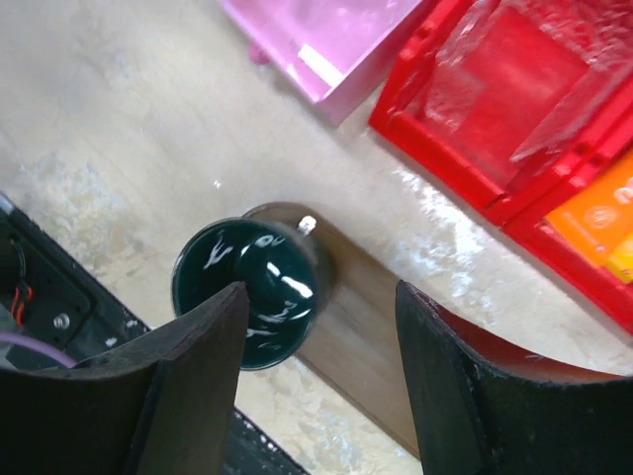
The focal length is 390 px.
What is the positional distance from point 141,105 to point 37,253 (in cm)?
17.8

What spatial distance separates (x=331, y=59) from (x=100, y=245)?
0.272 meters

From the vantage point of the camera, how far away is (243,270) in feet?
1.005

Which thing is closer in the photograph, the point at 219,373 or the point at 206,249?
the point at 219,373

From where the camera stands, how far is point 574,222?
0.801 feet

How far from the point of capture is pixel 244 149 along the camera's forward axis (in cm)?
33.4

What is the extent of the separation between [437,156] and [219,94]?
0.196m

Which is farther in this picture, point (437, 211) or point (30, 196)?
point (30, 196)

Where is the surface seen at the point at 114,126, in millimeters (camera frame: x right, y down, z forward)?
(-195, -109, 358)

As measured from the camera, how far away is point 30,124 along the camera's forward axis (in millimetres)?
376

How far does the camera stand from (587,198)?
9.57 inches

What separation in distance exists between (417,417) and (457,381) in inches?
1.55

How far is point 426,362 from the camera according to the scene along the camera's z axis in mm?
101

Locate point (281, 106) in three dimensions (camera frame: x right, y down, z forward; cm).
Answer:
(-3.6, -11.5, 32.5)

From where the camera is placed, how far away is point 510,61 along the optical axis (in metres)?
0.286

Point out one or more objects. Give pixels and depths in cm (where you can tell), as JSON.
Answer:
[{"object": "bare tray", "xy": [375, 335], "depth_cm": 29.8}, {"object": "mug", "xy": [252, 292]}]

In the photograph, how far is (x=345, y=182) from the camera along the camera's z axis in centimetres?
31.9

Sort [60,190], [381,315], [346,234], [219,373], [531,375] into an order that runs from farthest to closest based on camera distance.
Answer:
[60,190] → [346,234] → [381,315] → [219,373] → [531,375]
